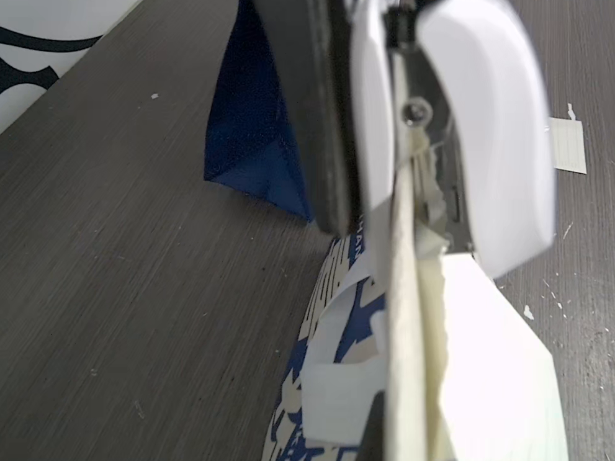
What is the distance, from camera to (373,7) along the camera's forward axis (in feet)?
0.219

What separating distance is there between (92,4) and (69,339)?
0.385 metres

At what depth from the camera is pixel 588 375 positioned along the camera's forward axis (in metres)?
0.286

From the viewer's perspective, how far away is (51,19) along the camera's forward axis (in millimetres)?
502

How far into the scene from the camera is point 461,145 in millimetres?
70

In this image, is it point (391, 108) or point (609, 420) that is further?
point (609, 420)

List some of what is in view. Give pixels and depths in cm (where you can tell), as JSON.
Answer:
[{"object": "stapler", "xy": [486, 112], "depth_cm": 6.5}, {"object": "receipt", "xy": [498, 404]}]

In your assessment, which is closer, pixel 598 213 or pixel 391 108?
pixel 391 108

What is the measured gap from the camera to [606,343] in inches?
11.58

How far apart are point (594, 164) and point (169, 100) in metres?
0.452

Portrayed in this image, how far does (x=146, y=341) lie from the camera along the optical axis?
34.7cm

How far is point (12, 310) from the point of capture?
1.225ft

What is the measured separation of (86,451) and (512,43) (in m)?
0.345

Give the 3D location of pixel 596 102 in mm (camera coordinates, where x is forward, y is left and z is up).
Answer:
(411, -332, 136)

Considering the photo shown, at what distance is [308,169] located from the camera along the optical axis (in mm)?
74

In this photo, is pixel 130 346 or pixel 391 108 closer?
pixel 391 108

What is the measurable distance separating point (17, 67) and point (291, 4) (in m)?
0.528

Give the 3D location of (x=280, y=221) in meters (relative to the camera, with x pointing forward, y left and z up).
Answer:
(0.382, 0.020, 0.009)
